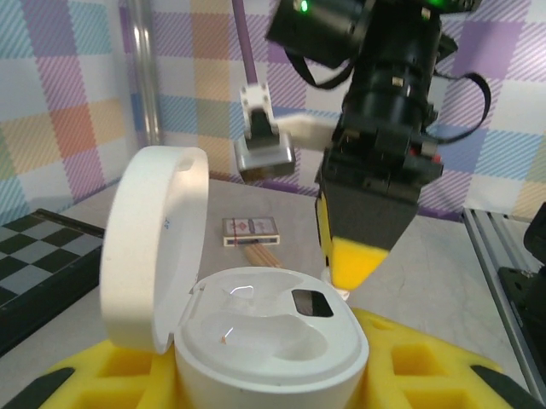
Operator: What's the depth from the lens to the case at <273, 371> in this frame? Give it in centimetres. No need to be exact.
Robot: The case at <273, 371> sits 5 cm from the camera.
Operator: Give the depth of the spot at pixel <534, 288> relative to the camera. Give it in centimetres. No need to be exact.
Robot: Looking through the camera, the spot at pixel <534, 288> is about 40 cm away.
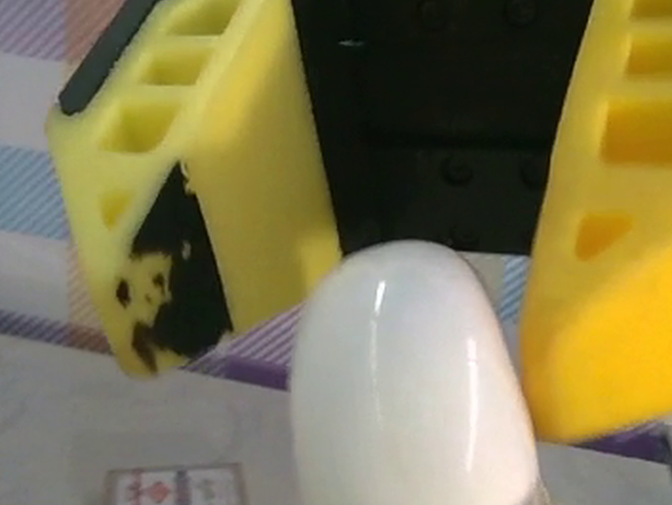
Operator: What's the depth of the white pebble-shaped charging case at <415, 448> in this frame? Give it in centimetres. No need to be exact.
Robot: The white pebble-shaped charging case at <415, 448> sits 6 cm from the camera.
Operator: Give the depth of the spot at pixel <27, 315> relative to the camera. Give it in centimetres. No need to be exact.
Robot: Looking through the camera, the spot at pixel <27, 315> is about 83 cm away.
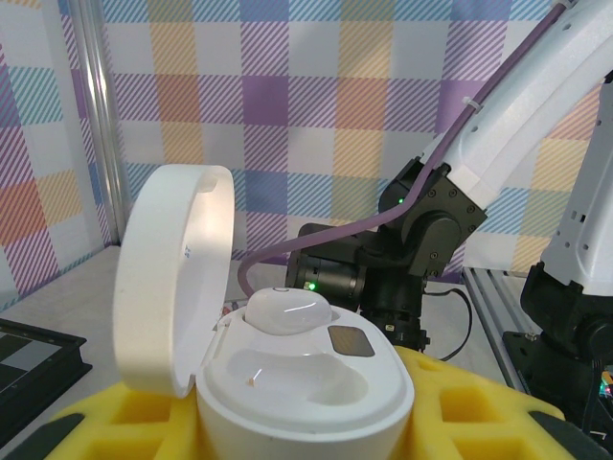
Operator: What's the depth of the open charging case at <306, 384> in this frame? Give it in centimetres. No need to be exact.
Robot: The open charging case at <306, 384> sits 6 cm from the camera.
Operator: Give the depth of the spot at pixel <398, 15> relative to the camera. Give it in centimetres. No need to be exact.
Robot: Looking through the camera, the spot at pixel <398, 15> is about 61 cm away.
